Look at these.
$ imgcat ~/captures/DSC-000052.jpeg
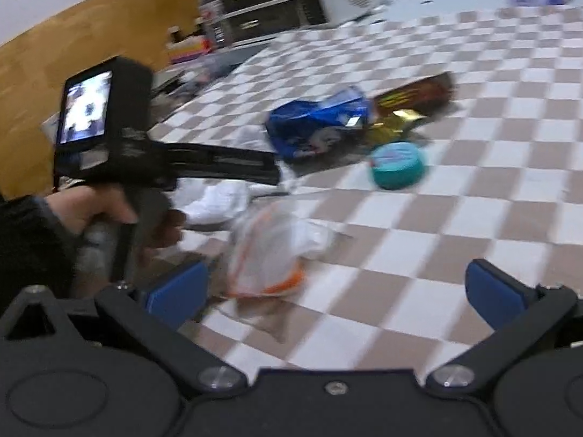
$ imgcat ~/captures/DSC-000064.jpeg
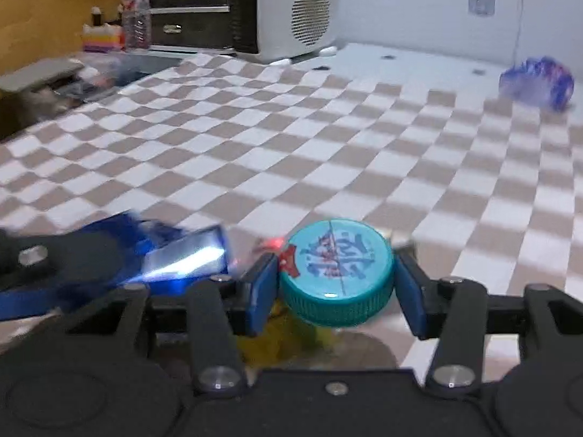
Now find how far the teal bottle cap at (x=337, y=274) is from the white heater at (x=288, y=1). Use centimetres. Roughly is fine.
62 cm
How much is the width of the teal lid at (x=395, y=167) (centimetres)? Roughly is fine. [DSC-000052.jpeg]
5 cm
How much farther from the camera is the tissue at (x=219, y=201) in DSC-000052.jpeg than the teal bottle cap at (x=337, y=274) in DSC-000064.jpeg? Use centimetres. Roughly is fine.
23 cm
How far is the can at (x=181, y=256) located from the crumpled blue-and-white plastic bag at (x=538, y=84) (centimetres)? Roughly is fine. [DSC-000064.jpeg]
49 cm
